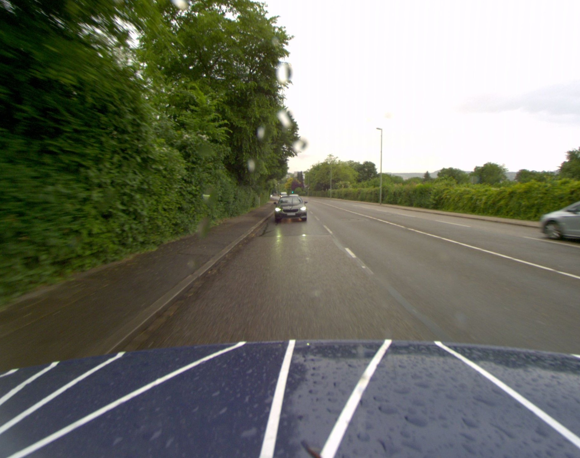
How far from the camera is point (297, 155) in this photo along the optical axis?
36.6 m

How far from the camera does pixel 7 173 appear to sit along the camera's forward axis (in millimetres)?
3637

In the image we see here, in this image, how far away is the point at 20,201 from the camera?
12.0 feet

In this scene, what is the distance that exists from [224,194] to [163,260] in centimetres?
875

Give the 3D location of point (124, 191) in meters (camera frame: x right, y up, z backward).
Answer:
(-3.35, 0.78, -5.73)

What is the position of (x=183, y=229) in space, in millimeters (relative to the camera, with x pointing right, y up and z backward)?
(-3585, 0, -9641)

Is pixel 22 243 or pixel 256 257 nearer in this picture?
pixel 22 243

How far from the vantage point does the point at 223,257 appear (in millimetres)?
7475

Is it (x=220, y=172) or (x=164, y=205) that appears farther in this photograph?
(x=220, y=172)

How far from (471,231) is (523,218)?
7195 mm

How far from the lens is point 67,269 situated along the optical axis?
5.22 metres

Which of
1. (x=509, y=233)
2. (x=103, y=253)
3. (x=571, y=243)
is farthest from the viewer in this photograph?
(x=509, y=233)

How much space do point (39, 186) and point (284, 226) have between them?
11.4 meters

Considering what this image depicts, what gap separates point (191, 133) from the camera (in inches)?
396

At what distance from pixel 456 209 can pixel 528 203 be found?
281 inches

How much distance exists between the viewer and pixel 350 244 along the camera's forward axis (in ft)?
30.3

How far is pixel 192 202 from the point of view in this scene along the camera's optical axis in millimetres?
9816

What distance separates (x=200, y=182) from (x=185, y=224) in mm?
1674

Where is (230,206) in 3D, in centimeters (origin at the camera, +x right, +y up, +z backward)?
(-343, 135, -1638)

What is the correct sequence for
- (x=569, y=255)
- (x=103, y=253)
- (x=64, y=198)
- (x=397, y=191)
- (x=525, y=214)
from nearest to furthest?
(x=64, y=198)
(x=103, y=253)
(x=569, y=255)
(x=525, y=214)
(x=397, y=191)

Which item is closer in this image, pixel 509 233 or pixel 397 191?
pixel 509 233

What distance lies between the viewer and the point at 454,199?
23.2 m

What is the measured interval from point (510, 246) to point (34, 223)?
11.2 meters
